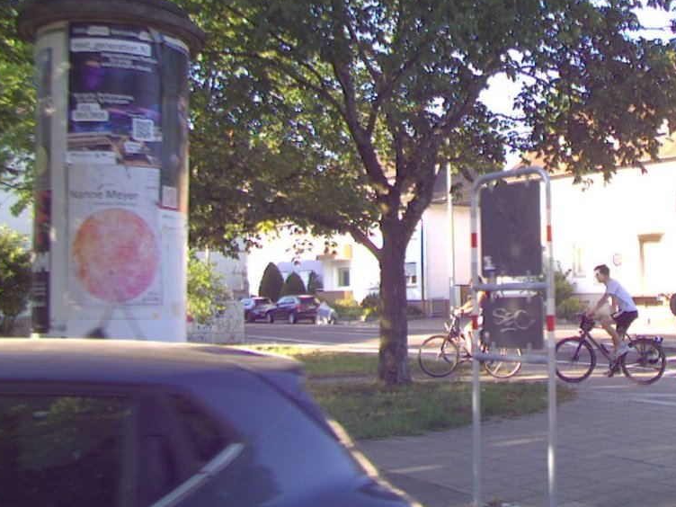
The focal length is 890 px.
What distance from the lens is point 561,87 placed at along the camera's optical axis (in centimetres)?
1369

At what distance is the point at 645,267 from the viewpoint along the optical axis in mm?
41545

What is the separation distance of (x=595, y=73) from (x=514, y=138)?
2.15 m

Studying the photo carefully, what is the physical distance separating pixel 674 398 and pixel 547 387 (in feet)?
5.89

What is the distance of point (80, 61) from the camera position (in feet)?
26.5

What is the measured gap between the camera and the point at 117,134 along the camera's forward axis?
813cm

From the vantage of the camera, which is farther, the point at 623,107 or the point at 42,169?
the point at 623,107

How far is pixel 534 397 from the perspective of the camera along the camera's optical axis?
1105 centimetres

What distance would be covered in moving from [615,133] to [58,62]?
27.9ft

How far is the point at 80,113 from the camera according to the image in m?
8.08

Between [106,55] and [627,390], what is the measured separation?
8.18 metres

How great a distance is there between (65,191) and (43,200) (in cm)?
27

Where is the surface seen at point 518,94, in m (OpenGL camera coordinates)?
(2.89, 2.44, -14.03)

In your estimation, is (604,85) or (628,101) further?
(628,101)

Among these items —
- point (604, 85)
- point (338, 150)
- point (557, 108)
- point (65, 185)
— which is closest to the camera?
point (65, 185)

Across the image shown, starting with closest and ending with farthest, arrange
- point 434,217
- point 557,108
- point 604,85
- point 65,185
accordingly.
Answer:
point 65,185, point 604,85, point 557,108, point 434,217

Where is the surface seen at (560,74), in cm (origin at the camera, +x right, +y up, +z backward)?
(359, 278, -1403)

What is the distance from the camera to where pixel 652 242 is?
1625 inches

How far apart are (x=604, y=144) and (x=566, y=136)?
66 centimetres

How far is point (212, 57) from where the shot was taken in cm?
1260

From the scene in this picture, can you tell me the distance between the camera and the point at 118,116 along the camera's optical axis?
8118 mm

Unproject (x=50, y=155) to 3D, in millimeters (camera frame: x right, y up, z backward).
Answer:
(-2464, 827, -8177)

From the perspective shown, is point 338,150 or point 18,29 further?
point 338,150
